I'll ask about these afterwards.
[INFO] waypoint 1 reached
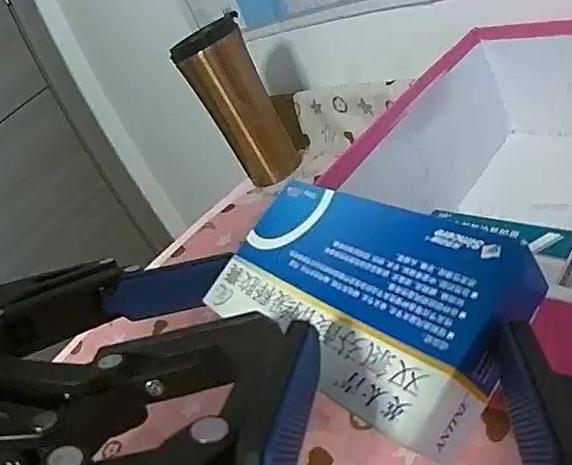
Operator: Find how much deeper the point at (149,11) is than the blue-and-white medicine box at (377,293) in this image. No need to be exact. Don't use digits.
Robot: seven hundred twenty-two millimetres
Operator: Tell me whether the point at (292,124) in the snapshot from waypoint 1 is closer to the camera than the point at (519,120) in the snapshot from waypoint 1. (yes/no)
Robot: no
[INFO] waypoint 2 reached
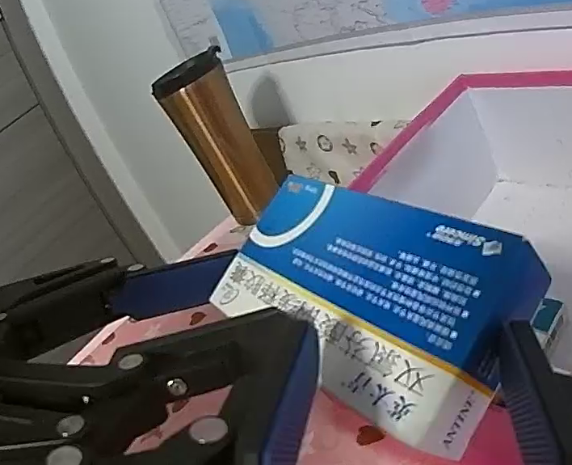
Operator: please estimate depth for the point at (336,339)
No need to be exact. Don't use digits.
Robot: one hundred thirty-six millimetres
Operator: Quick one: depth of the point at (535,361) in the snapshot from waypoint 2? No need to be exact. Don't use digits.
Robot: ninety millimetres
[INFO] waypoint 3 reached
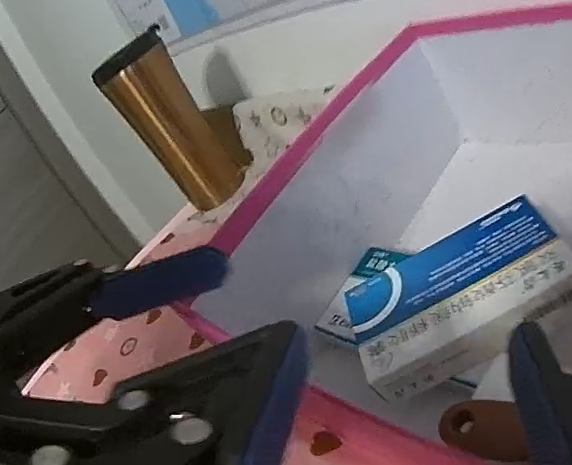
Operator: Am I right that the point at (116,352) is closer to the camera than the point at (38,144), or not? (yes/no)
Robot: yes
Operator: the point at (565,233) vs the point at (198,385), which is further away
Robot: the point at (565,233)
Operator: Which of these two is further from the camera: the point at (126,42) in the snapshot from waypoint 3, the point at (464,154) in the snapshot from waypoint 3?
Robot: the point at (126,42) in the snapshot from waypoint 3
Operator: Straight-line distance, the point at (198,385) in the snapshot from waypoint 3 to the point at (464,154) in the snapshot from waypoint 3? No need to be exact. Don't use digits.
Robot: two hundred ninety-two millimetres
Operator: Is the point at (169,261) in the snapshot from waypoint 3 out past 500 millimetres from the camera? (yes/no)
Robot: no
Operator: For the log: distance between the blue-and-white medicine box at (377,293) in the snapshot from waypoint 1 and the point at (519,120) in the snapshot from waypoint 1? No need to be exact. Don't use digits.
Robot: three hundred twenty-nine millimetres
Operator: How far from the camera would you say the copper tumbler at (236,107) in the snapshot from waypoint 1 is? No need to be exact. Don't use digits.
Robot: five hundred thirty-nine millimetres
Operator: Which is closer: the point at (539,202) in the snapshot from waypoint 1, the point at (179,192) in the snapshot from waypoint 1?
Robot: the point at (539,202) in the snapshot from waypoint 1
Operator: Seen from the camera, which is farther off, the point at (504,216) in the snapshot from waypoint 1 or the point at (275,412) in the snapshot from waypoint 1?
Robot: the point at (504,216) in the snapshot from waypoint 1
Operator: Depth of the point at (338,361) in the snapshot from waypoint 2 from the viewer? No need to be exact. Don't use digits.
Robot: one hundred thirty-two millimetres
